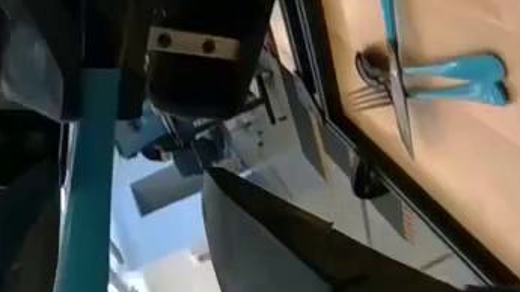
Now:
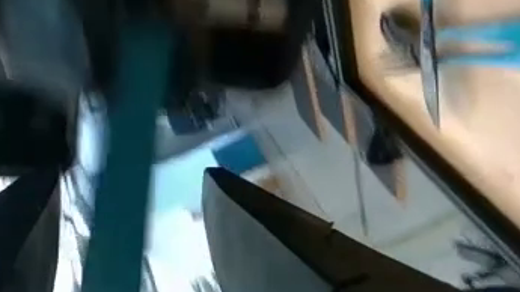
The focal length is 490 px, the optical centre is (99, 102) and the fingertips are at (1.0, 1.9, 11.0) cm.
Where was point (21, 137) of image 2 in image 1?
[17, 155]
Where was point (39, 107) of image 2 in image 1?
[31, 131]
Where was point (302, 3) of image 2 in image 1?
[249, 39]
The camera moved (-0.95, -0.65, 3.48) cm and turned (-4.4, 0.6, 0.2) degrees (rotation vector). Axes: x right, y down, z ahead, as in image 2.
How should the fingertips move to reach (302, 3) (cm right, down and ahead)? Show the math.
In image 1: (249, 39)
Lens distortion: small
With the camera's turn undone = (249, 39) rotated by (4.4, -0.6, -0.2) degrees = (245, 0)
Disparity in x = 245 − 302 = -57 px
Pixels from centre = 245 − 99 = 146 px
Depth = (focal length × move right − pixels from centre × move ahead) / disparity = (490 × (-0.95) − 146 × 3.48) / (-57) = (-465.5 − 508.08) / (-57) = -973.58 / (-57) = 17.1 cm
Right of the camera = (x − centre x) × depth / focal length = (302 − 99) × 17.1 / 490 = 7.1 cm
Down from the camera = (y − centre y) × depth / focal length = (3 − 102) × 17.1 / 490 = -3.5 cm
From the fingertips = (right, down, depth) − fingertips = (7.1, -3.5, 17.1) − (1.0, 1.9, 11.0) = (6.1, -5.4, 6.1) cm
Would closing now pinch that exact spot? no
